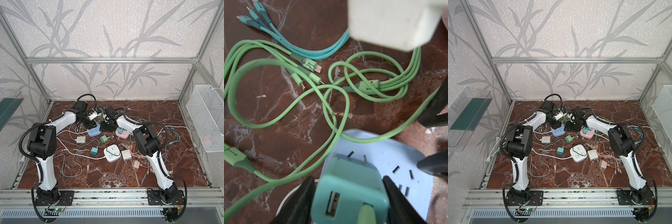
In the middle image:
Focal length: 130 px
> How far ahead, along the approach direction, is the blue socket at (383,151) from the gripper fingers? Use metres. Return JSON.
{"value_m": 0.023}
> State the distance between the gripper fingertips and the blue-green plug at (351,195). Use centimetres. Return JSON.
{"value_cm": 2.9}
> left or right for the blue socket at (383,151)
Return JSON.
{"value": "right"}
